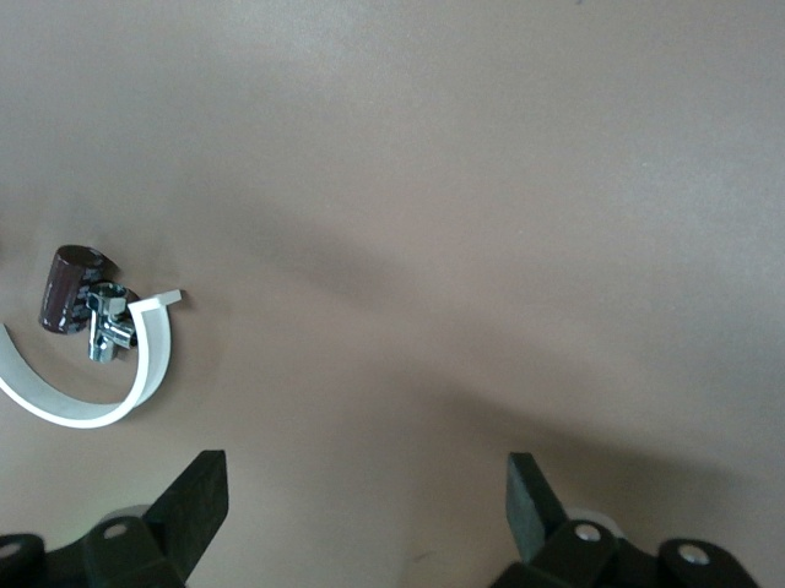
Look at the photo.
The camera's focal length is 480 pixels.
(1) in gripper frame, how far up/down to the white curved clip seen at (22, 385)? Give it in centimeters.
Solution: 2.5 centimeters down
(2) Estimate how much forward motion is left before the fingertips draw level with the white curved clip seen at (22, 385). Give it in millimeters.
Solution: 210 millimeters
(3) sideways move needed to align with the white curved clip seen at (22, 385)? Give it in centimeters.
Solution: 28.9 centimeters to the left
